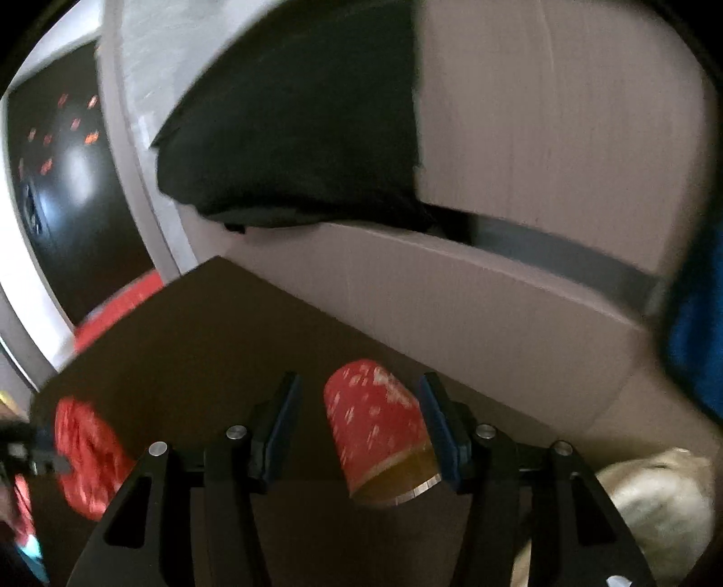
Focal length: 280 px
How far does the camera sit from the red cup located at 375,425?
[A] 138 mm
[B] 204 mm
A
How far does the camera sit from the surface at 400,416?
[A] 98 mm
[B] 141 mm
B
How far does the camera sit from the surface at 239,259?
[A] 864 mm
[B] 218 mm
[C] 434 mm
C
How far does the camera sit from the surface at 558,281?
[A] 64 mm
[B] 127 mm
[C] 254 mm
B
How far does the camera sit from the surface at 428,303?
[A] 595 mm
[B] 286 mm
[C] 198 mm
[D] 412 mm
C
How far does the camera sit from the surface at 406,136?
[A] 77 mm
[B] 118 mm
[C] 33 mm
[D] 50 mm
B
